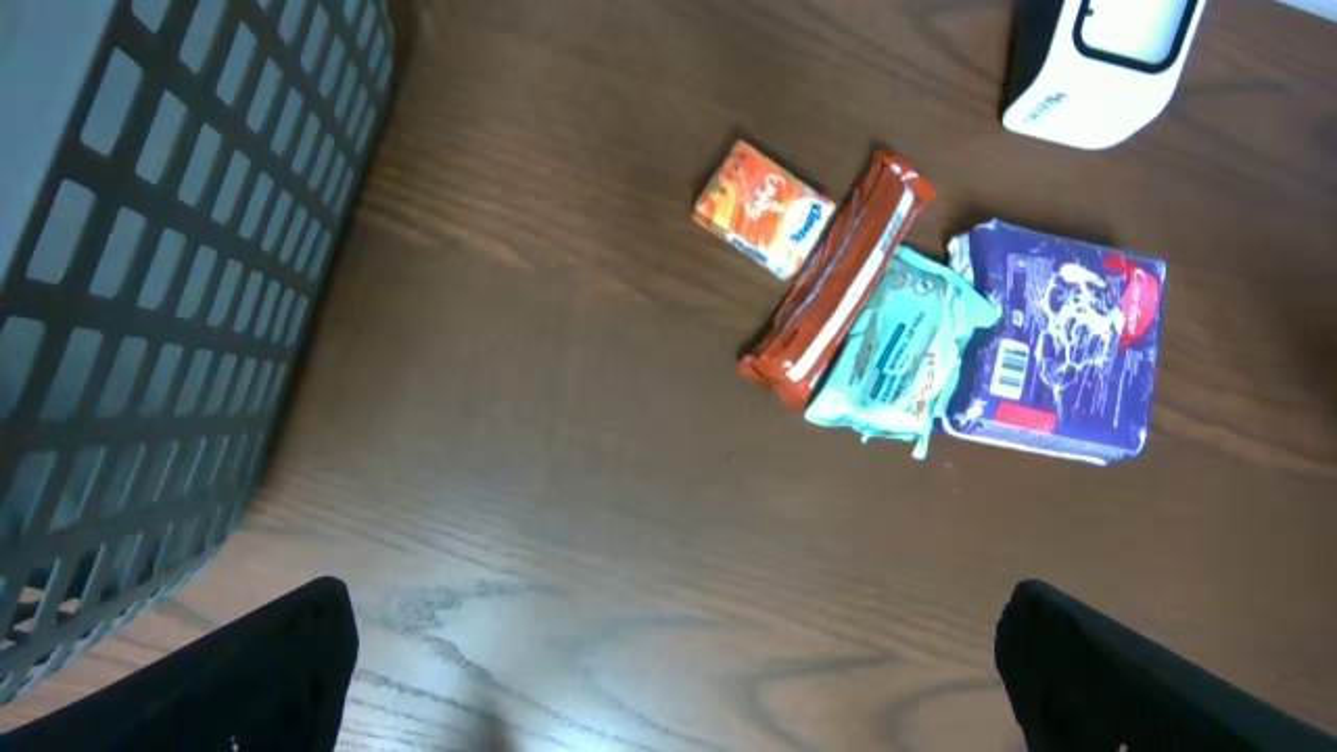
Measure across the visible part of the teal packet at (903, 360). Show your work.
Physical size ≈ 13.2 cm
Endpoints: (863, 437), (958, 258)
Size in the image = √((958 - 863)² + (437 - 258)²) = 203 px
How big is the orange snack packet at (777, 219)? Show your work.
Physical size ≈ 7.4 cm
Endpoints: (715, 178), (816, 245)
Size in the image = √((816 - 715)² + (245 - 178)²) = 121 px
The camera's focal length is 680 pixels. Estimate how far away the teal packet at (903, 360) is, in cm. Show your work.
Depth = focal length · physical size / size in the image = 680 · 13.2 / 203 = 44.2 cm
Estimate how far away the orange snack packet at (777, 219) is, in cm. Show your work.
Depth = focal length · physical size / size in the image = 680 · 7.4 / 121 = 41.6 cm
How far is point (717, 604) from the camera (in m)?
0.424
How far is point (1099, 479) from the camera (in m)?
0.464
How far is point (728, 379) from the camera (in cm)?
43.4
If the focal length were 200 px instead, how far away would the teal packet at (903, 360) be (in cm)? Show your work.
Depth = focal length · physical size / size in the image = 200 · 13.2 / 203 = 13.0 cm
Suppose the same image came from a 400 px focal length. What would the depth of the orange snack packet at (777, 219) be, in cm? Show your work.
Depth = focal length · physical size / size in the image = 400 · 7.4 / 121 = 24.5 cm
